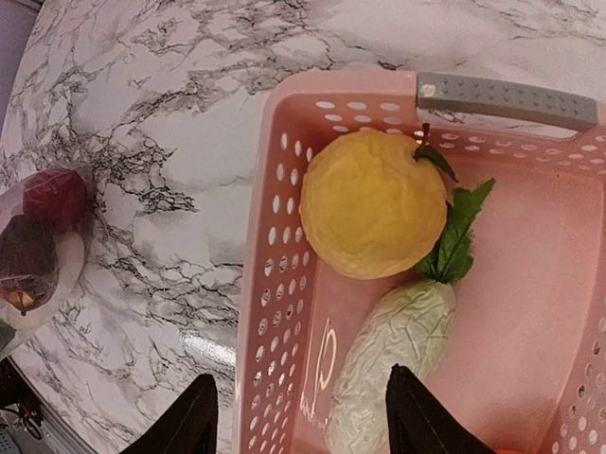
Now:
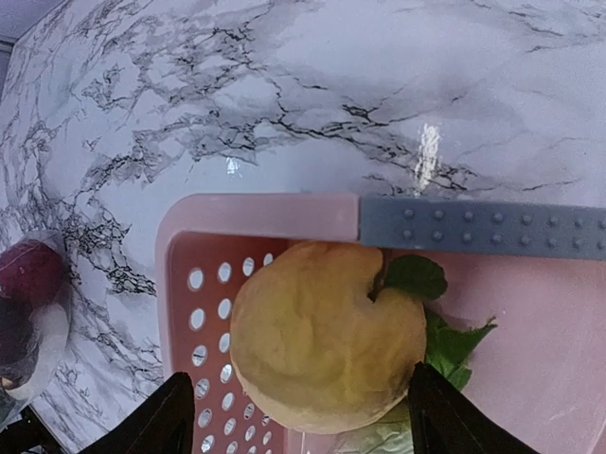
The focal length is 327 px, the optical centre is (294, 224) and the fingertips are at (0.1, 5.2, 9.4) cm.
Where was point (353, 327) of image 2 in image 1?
[406, 167]
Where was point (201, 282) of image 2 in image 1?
[286, 145]
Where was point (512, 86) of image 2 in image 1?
[499, 59]
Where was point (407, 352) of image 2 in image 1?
[440, 196]
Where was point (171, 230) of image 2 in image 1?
[282, 95]
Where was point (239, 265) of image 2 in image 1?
[305, 148]
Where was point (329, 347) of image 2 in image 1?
[392, 176]
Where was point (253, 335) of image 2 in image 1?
[335, 170]
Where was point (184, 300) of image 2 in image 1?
[276, 153]
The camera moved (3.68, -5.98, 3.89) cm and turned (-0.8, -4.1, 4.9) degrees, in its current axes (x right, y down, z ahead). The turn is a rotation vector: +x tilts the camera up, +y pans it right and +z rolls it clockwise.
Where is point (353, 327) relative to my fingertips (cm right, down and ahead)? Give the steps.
Match in image 1: (406, 167)
Lens distortion: small
Without the rotation = (406, 167) rotated by (0.8, 4.1, -4.9) degrees = (427, 150)
Disparity in y = 150 - 327 = -177 px
Pixels from centre = 150 - 224 = -74 px
Depth = (focal length × move down - pixels from centre × move ahead) / disparity = (327 × (-5.98) - (-74) × 3.89) / (-177) = (-1955.46 - (-287.86)) / (-177) = -1667.6 / (-177) = 9.4 cm
Right of the camera ≈ 1.8 cm
Down from the camera ≈ 3.1 cm
Offset = (right, down, depth) - fingertips = (1.8, 3.1, 9.4) - (0.1, 5.2, 9.4) = (1.7, -2.1, 0.0) cm
Is that point where the fingertips would close? maybe
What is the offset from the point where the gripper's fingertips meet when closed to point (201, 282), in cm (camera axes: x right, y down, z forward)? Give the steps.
Match in image 1: (286, 145)
Lens distortion: small
Without the rotation = (286, 145) rotated by (0.8, 4.1, -4.9) degrees = (302, 140)
Disparity in y = 140 - 282 = -142 px
Pixels from centre = 140 - 224 = -84 px
Depth = (focal length × move down - pixels from centre × move ahead) / disparity = (327 × (-5.98) - (-84) × 3.89) / (-142) = (-1955.46 - (-326.76)) / (-142) = -1628.7 / (-142) = 11.5 cm
Right of the camera = (x - centre x) × depth / focal length = (201 - 294) × 11.5 / 327 = -3.3 cm
Down from the camera = (y - centre y) × depth / focal length = (282 - 224) × 11.5 / 327 = 2.0 cm
Offset = (right, down, depth) - fingertips = (-3.3, 2.0, 11.5) - (0.1, 5.2, 9.4) = (-3.4, -3.2, 2.1) cm
Is that point where the fingertips would close? no
